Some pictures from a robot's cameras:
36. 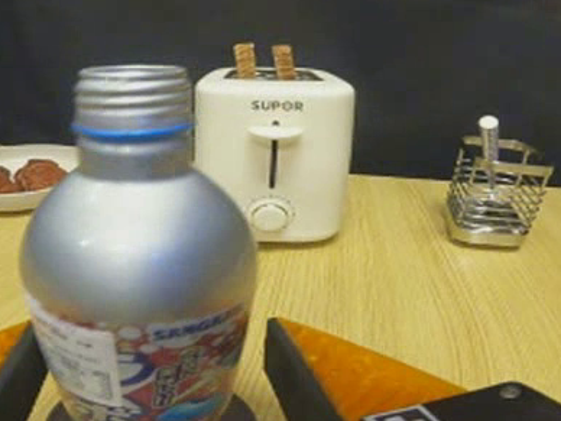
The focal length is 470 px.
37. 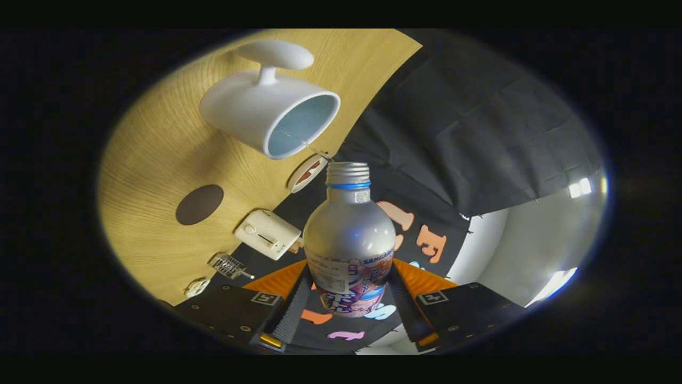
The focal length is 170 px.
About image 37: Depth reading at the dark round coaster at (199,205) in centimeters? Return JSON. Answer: {"estimate_cm": 20.1}
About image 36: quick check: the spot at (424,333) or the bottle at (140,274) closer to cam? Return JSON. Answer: {"estimate": "bottle at (140,274)"}
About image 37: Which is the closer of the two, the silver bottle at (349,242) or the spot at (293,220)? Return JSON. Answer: {"estimate": "silver bottle at (349,242)"}
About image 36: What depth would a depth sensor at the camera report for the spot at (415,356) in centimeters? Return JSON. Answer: {"estimate_cm": 28.8}
